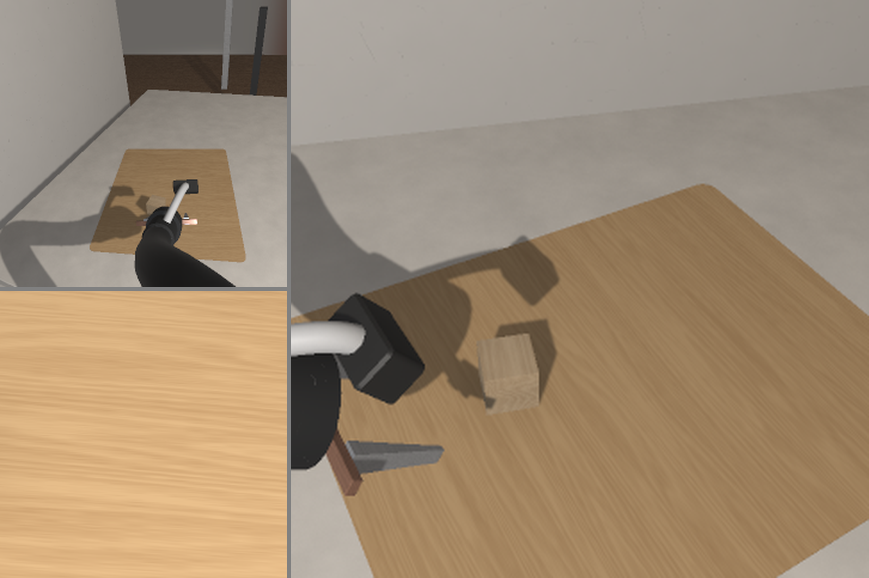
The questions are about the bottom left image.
The depth of pixel (114,326) exceeds that of pixel (91,509) by 0.05 meters.
From the lens, pixel (244,429) is about 0.20 meters away.
Pixel (1,453) has a depth from the camera of 0.19 meters.
The segment joining pixel (114,326) and pixel (244,429) has a length of 0.08 meters.
Relative to the camera, pixel (152,471) sits at a depth of 0.19 meters.
Pixel (278,544) has a depth from the camera of 0.18 meters.
In the real scene, pixel (153,364) and pixel (1,453) are separated by 0.07 meters, point to point.
